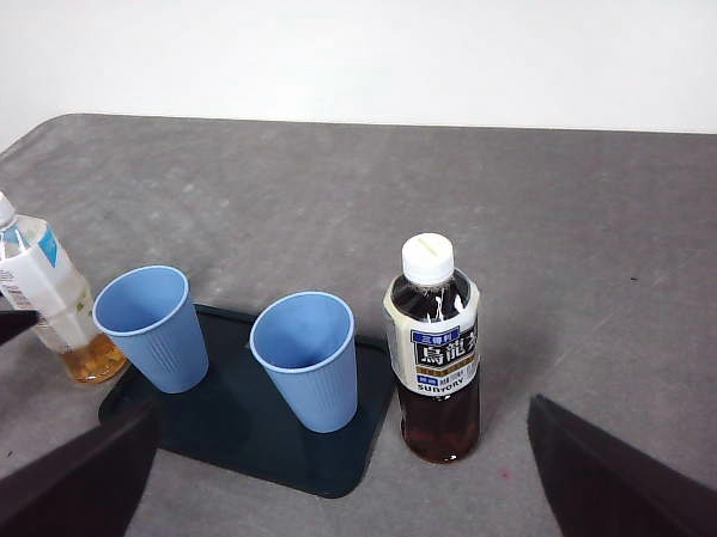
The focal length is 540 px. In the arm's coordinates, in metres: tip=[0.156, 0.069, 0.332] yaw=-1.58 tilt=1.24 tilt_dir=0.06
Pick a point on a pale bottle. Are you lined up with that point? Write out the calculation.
Pale bottle: pixel (41, 293)
Where the gripper would land if lowered vertically: below the image
Error right in the image ~ -0.297 m
Error up in the image ~ 0.275 m
Image right, in the arm's axes = (cos(yaw), sin(yaw)) = (cos(-1.58), sin(-1.58)) = (-0.009, -1.000)
Image up, in the arm's axes = (-sin(yaw), cos(yaw)) = (1.000, -0.009)
Move = error right * image right + error up * image up = -0.297 * (-0.009, -1.000) + 0.275 * (1.000, -0.009) = (0.278, 0.295) m
New position = tip + move = (0.156, 0.069) + (0.278, 0.295) = (0.434, 0.364) m
Length of the move = sqrt(0.278**2 + 0.295**2) = 0.405 m
Lined up (within 0.02 m)? 0.405 >= 0.02, so no
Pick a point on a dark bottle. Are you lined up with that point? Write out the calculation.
Dark bottle: pixel (432, 347)
Where the gripper would land if lowered vertically: below the image
Error right in the image ~ 0.025 m
Error up in the image ~ 0.157 m
Image right, in the arm's axes = (cos(yaw), sin(yaw)) = (cos(-1.58), sin(-1.58)) = (-0.009, -1.000)
Image up, in the arm's axes = (-sin(yaw), cos(yaw)) = (1.000, -0.009)
Move = error right * image right + error up * image up = 0.025 * (-0.009, -1.000) + 0.157 * (1.000, -0.009) = (0.157, -0.026) m
New position = tip + move = (0.156, 0.069) + (0.157, -0.026) = (0.313, 0.043) m
Length of the move = sqrt(0.157**2 + (-0.026)**2) = 0.159 m
Lined up (within 0.02 m)? 0.159 >= 0.02, so no
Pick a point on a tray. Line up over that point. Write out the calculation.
Tray: pixel (251, 437)
Where the gripper would land if lowered vertically: below the image
Error right in the image ~ -0.143 m
Error up in the image ~ 0.203 m
Image right, in the arm's axes = (cos(yaw), sin(yaw)) = (cos(-1.58), sin(-1.58)) = (-0.009, -1.000)
Image up, in the arm's axes = (-sin(yaw), cos(yaw)) = (1.000, -0.009)
Move = error right * image right + error up * image up = -0.143 * (-0.009, -1.000) + 0.203 * (1.000, -0.009) = (0.204, 0.141) m
New position = tip + move = (0.156, 0.069) + (0.204, 0.141) = (0.360, 0.210) m
Length of the move = sqrt(0.204**2 + 0.141**2) = 0.248 m
Lined up to begin with (within 0.02 m)? 0.248 >= 0.02, so no
